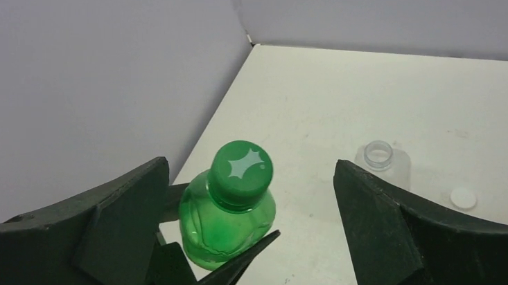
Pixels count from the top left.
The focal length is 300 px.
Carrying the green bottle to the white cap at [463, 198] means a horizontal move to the right in the frame.
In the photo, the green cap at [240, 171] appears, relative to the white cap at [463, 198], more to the left.
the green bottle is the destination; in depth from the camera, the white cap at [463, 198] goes closer
